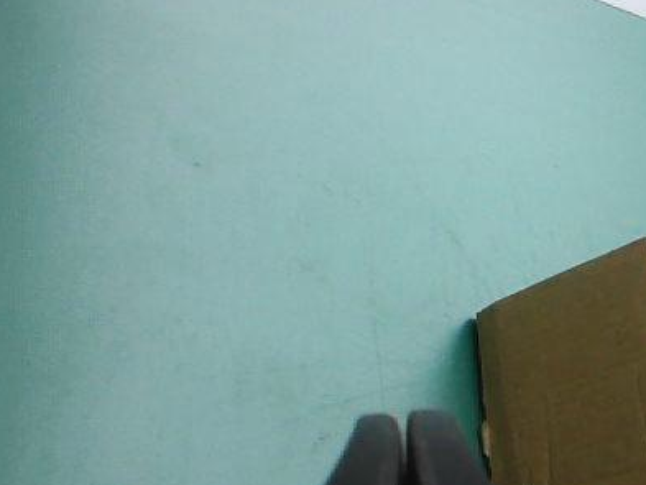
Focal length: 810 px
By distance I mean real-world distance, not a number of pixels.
The estimated distance from the spot at pixel <442, 46> to the spot at pixel <535, 219> is 0.136 metres.
In the real scene, the spot at pixel <193, 321> and the spot at pixel <69, 43> are separated by 0.156 metres, point to point.
Between the spot at pixel <520, 30> and the spot at pixel <69, 43>, the one lying at greater depth is the spot at pixel <520, 30>.
Straight-line distance, the spot at pixel <520, 30> to the spot at pixel <291, 129>: 0.232 metres.
